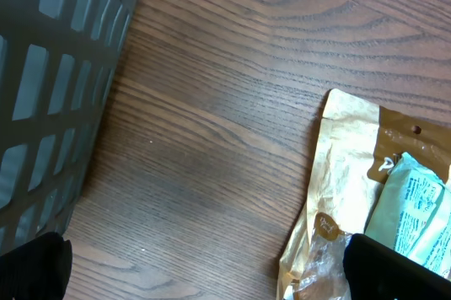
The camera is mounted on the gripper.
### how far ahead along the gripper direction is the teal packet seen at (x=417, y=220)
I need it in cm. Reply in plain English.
For the fingertips to be even with the teal packet seen at (x=417, y=220), the arm must advance 8.2cm.

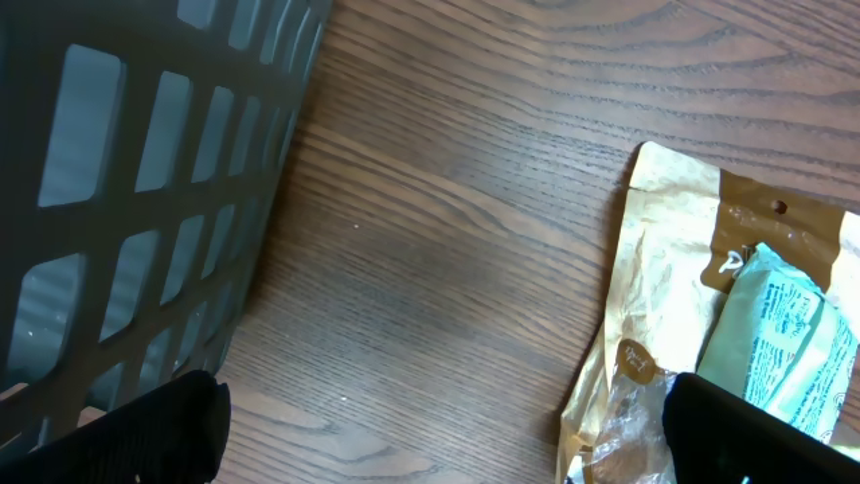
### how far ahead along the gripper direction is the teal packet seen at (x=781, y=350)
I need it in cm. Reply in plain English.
For the fingertips to be even with the teal packet seen at (x=781, y=350), the arm must advance 8.2cm.

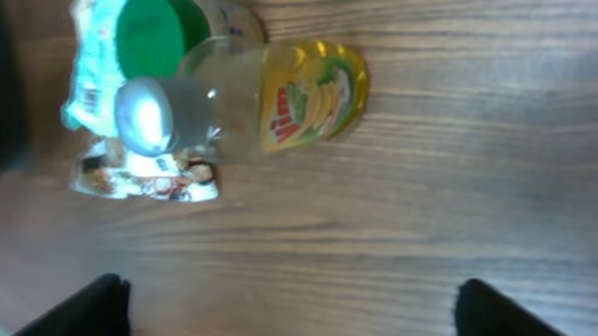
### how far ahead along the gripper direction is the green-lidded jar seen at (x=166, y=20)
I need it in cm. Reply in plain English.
For the fingertips to be even with the green-lidded jar seen at (x=166, y=20), the arm must advance 19.1cm.

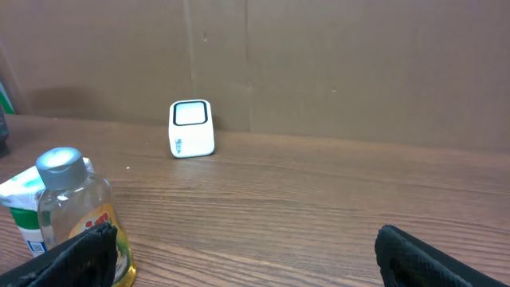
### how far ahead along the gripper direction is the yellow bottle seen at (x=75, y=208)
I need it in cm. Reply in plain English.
For the fingertips to be even with the yellow bottle seen at (x=75, y=208), the arm must advance 10.0cm.

